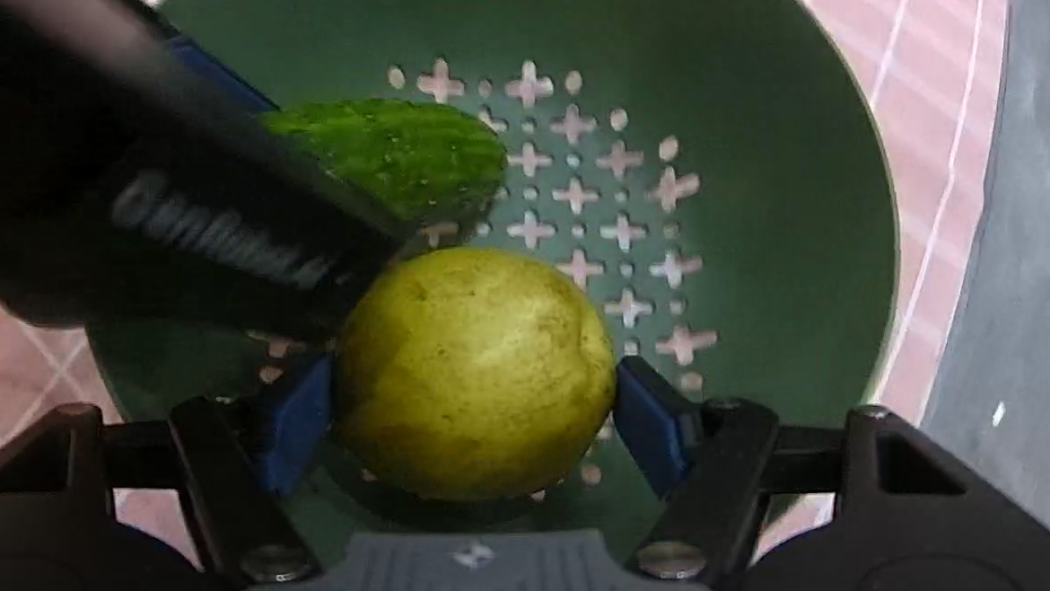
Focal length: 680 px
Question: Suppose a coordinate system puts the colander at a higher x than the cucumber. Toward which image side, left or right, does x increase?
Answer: right

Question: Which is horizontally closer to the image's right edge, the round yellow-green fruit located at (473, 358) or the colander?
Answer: the colander

